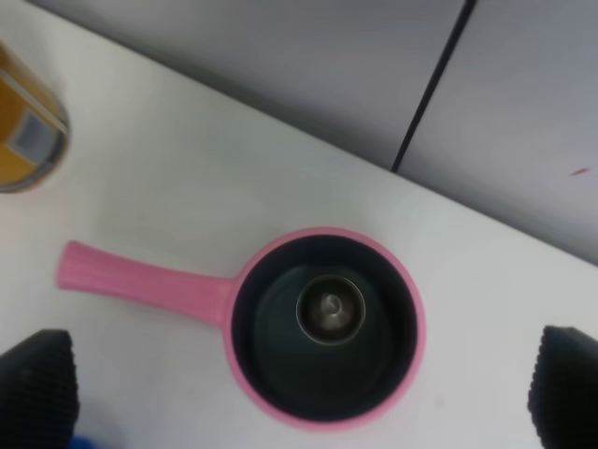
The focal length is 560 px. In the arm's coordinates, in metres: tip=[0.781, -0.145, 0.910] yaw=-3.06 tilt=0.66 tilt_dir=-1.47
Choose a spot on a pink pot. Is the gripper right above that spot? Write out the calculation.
Pink pot: at (411, 366)
Where the gripper would land: (312, 380)
Error right in the image ≈ 0.041 m
Error up in the image ≈ 0.005 m
Image right, in the arm's axes = (cos(yaw), sin(yaw)) = (cos(-3.06), sin(-3.06)) = (-0.997, -0.082)
Image up, in the arm's axes = (-sin(yaw), cos(yaw)) = (0.082, -0.997)
Move = error right · image right + error up · image up = 0.041 · (-0.997, -0.082) + 0.005 · (0.082, -0.997) = (-0.040, -0.008) m
New position = tip + move = (0.781, -0.145) + (-0.040, -0.008) = (0.741, -0.153) m
Length of the move = √((-0.040)² + (-0.008)²) = 0.041 m
Lined up (within 0.02 m)? 0.041 ≥ 0.02, so no
